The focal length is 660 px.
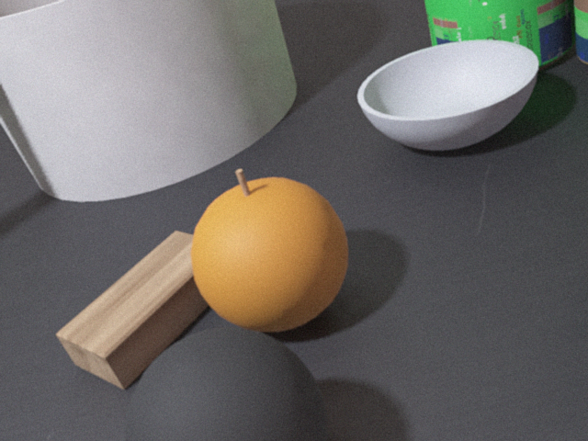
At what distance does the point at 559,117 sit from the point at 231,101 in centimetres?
17.9

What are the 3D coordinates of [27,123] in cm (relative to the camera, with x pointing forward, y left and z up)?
(37.7, 15.3, 5.6)

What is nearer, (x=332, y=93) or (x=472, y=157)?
(x=472, y=157)

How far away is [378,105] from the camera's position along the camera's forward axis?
0.36 metres

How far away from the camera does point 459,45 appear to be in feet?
1.19

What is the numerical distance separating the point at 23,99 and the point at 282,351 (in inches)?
10.10

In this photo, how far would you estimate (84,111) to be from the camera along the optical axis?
14.13 inches

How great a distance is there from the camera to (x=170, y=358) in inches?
6.89

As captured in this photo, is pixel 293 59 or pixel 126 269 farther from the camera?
pixel 293 59

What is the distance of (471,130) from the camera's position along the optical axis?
0.30 meters

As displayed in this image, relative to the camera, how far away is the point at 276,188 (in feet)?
0.78

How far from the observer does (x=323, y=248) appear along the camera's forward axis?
9.05 inches

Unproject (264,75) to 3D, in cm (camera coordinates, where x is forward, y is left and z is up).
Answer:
(40.0, 1.8, 8.8)

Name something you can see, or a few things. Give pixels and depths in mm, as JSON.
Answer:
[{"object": "bowl", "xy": [449, 92], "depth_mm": 368}]

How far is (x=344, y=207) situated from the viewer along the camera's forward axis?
0.32 m

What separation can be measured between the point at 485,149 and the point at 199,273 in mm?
165

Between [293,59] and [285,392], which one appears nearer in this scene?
[285,392]

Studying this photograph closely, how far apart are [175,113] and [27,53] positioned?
0.08m
